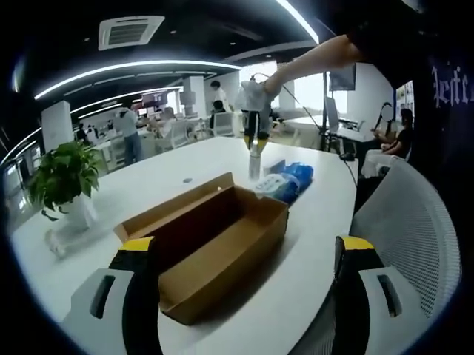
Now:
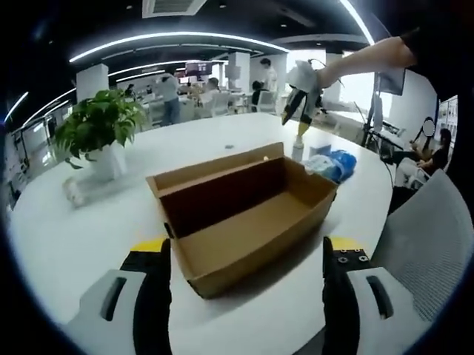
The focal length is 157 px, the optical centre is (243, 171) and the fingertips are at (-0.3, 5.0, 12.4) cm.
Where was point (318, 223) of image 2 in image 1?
[278, 241]
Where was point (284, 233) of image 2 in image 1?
[240, 258]
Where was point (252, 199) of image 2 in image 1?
[214, 229]
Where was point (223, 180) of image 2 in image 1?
[183, 217]
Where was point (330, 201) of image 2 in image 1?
[285, 220]
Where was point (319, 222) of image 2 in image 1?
[279, 239]
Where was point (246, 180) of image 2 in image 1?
[201, 215]
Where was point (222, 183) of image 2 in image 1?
[183, 220]
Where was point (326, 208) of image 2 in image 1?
[283, 227]
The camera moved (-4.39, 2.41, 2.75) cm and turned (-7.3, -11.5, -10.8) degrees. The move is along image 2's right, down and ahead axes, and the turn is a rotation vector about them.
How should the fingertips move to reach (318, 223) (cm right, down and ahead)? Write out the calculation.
Match in image 1: (278, 241)
Lens distortion: too large to triangulate
Depth ≈ 27.9 cm
Right of the camera ≈ 15.0 cm
Down from the camera ≈ 10.6 cm
From the fingertips = (right, down, depth) - fingertips = (15.0, 10.6, 27.9) - (-0.3, 5.0, 12.4) = (15.3, 5.6, 15.5) cm
Between the fingers? no
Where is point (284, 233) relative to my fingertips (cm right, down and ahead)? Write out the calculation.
Match in image 1: (240, 258)
Lens distortion: too large to triangulate
Depth ≈ 18.1 cm
Right of the camera ≈ 5.1 cm
Down from the camera ≈ 7.8 cm
From the fingertips = (right, down, depth) - fingertips = (5.1, 7.8, 18.1) - (-0.3, 5.0, 12.4) = (5.4, 2.8, 5.7) cm
Between the fingers? no
